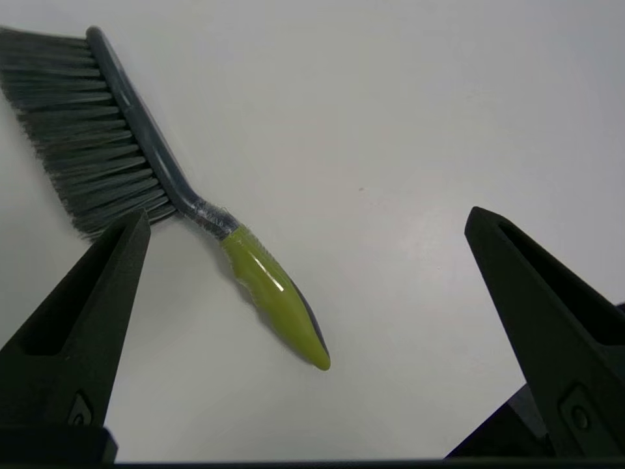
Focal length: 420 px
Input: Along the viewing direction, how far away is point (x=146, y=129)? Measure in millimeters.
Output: 253 mm.
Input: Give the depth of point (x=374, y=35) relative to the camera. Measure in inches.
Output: 12.5 in.
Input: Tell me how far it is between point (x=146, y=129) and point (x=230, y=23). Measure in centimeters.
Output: 11.3 cm.
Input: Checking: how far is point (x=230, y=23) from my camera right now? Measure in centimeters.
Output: 30.6 cm.
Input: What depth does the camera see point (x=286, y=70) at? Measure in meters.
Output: 0.309 m.
